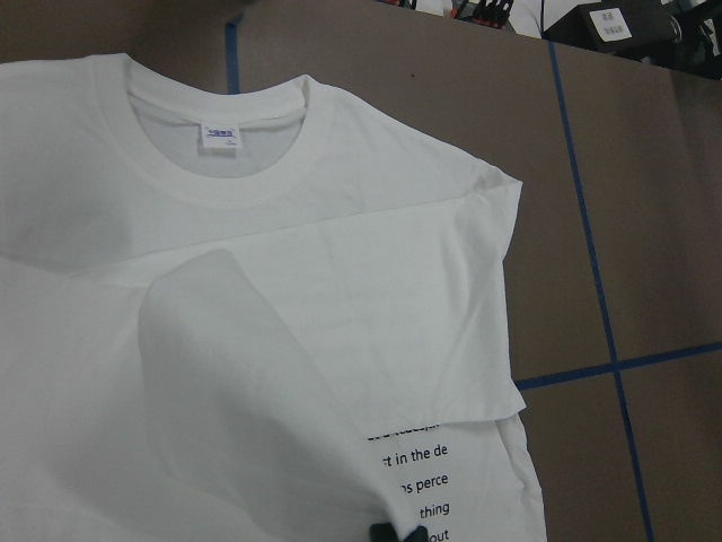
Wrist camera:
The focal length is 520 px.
What is the distance between the camera and the neck label near x=220, y=136? Tell me briefly. The neck label near x=220, y=136 sits 42.2 cm from the camera.
Give me the difference in range between pixel x=616, y=364 and pixel x=31, y=412, the first being farther. Tell me briefly. With pixel x=31, y=412 set to zero depth, pixel x=616, y=364 sits at 25.4 cm.
does pixel x=460, y=57 exceed 30 cm in distance from the camera Yes.
What depth would a depth sensor at the camera report for pixel x=75, y=510? Tell me briefly. Pixel x=75, y=510 lies at roughly 31.9 cm from the camera.
How far does the camera sit from pixel x=577, y=123? Tell me briefly. From the lens, pixel x=577, y=123 is about 63.5 cm away.
Say the depth of pixel x=478, y=293. Tell me briefly. Looking through the camera, pixel x=478, y=293 is about 50.9 cm away.
Depth reading at pixel x=237, y=233? Tell me briefly. Looking through the camera, pixel x=237, y=233 is about 41.1 cm away.
Estimate the true distance between the neck label near x=220, y=136 and pixel x=31, y=412. Tell me briefly. Between the neck label near x=220, y=136 and pixel x=31, y=412, the distance is 23.8 cm.
